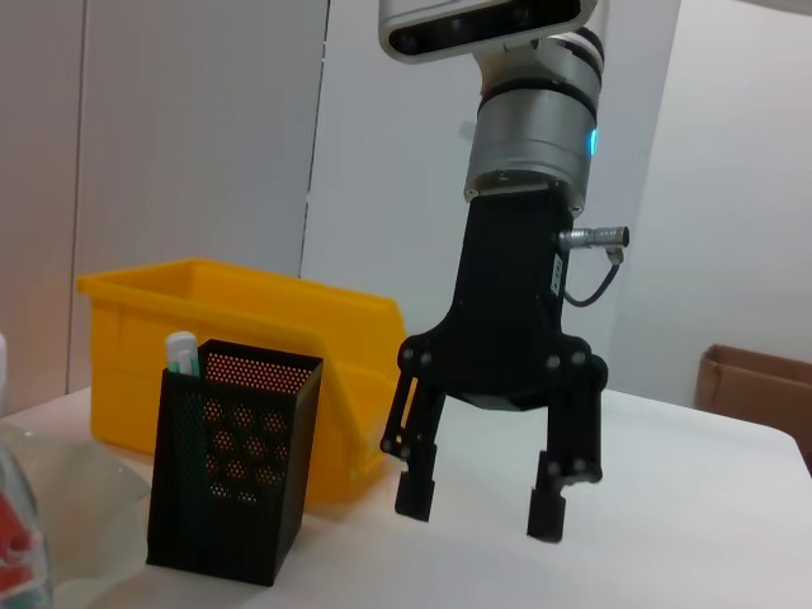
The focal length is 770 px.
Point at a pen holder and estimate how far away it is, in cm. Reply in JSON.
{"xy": [235, 471], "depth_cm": 40.5}
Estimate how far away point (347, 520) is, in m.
0.50
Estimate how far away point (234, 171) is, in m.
0.81
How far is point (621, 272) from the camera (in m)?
0.91
